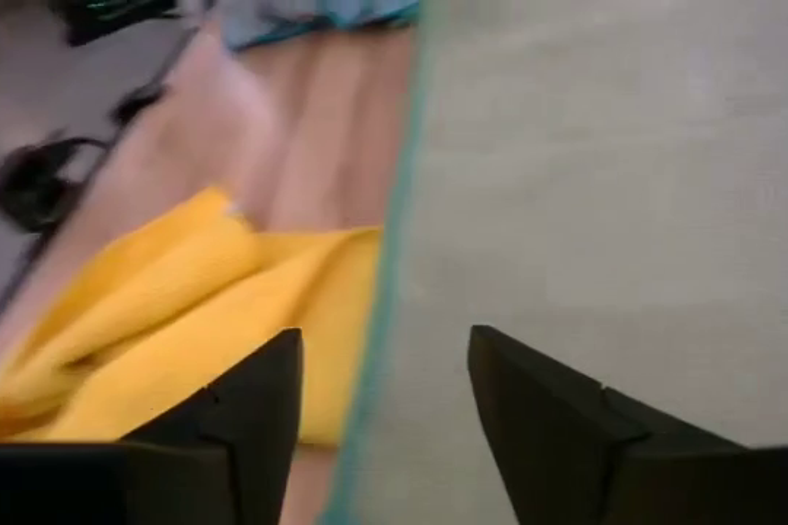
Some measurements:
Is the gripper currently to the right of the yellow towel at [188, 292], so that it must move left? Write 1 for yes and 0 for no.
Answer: 1
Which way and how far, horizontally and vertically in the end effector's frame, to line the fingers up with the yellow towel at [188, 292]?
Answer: Left 7.9 centimetres, down 3.1 centimetres.
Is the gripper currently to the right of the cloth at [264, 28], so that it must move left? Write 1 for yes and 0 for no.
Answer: 1
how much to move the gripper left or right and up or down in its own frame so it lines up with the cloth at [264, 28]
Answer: Left 7.9 centimetres, up 10.7 centimetres.
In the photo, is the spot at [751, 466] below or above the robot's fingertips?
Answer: Below.
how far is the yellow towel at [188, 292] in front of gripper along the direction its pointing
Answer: 10.1 centimetres.
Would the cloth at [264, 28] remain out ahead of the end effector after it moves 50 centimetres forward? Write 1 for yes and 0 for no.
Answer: 0
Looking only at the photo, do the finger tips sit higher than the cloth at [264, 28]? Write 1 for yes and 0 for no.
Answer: 0.
